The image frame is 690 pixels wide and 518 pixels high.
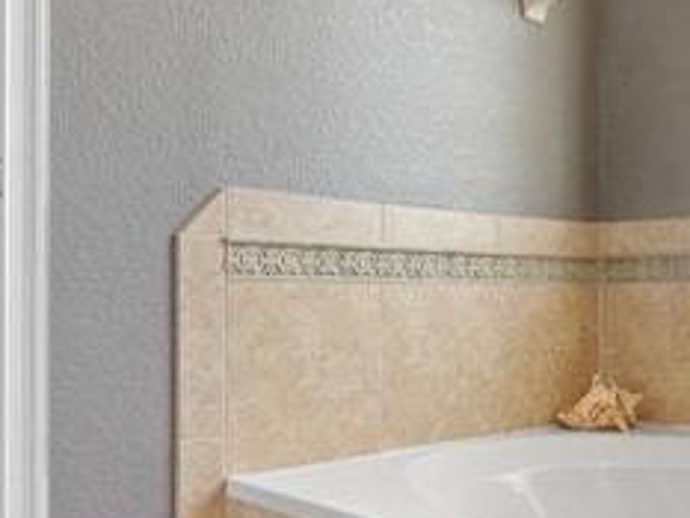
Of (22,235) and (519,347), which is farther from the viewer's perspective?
(519,347)

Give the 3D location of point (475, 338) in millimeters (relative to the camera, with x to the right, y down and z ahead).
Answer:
(309, 186, 1977)

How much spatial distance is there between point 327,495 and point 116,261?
0.52m

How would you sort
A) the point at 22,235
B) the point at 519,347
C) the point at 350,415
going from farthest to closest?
the point at 519,347, the point at 350,415, the point at 22,235

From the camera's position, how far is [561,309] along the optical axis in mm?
2163

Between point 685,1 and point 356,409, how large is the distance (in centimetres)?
129

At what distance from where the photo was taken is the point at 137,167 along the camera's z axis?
5.09 feet

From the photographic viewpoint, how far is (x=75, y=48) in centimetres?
150

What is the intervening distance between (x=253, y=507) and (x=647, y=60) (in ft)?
4.84

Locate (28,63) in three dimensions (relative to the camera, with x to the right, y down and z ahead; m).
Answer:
(-0.47, -0.30, 1.46)

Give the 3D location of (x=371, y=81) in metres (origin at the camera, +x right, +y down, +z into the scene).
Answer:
(0.07, -0.37, 1.85)

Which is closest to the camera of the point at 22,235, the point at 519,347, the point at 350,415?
the point at 22,235

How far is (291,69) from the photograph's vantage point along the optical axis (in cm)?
173

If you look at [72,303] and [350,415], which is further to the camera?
[350,415]

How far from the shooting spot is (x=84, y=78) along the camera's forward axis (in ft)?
4.94

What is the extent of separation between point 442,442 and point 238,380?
520mm

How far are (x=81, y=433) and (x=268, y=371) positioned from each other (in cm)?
33

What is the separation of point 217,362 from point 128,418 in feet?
0.57

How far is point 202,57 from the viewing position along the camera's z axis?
64.0 inches

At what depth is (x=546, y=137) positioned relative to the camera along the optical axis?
2.17 metres

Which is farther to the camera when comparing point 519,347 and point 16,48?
point 519,347

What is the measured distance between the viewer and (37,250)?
1.45m

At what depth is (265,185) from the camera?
66.5 inches
